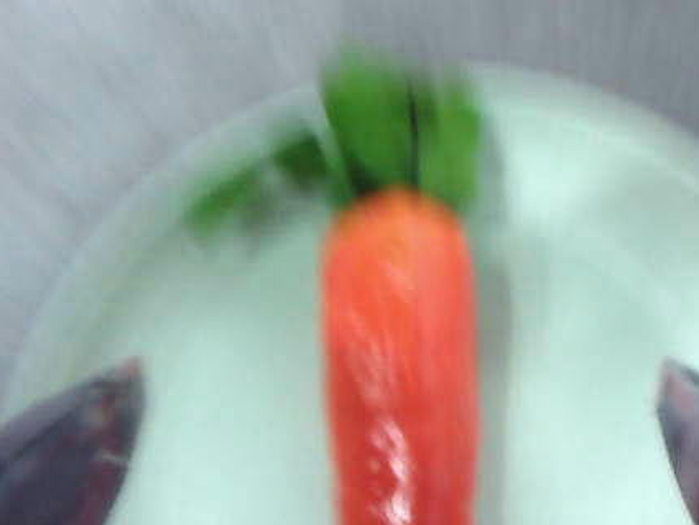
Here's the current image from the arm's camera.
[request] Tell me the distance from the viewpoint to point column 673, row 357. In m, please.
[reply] 0.187 metres.
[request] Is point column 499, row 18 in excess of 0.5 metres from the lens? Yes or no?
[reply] No.
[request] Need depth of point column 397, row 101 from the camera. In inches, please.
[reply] 7.7 inches.
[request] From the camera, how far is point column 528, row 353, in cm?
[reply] 19.7 centimetres.
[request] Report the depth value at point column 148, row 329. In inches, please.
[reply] 8.9 inches.
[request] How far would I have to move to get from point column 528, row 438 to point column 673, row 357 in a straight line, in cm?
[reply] 4.3 centimetres.
